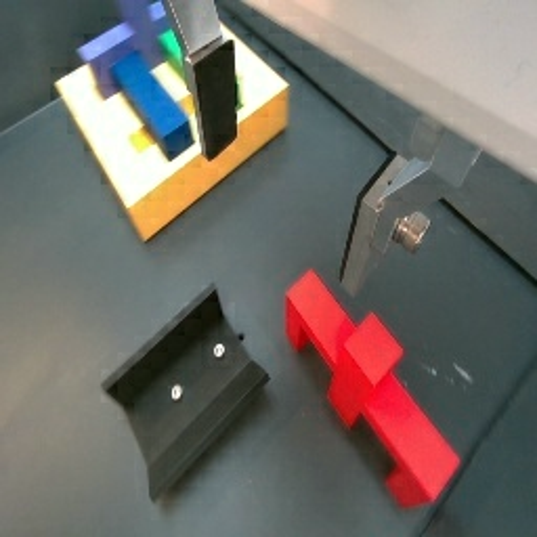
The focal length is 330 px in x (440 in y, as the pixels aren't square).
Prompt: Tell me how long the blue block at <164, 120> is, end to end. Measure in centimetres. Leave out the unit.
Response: 13.3

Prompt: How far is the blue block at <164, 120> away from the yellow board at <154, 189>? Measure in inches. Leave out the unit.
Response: 2.4

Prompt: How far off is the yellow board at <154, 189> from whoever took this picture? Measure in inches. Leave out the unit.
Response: 14.5

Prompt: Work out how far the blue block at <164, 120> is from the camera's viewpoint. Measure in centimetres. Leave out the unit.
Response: 36.7

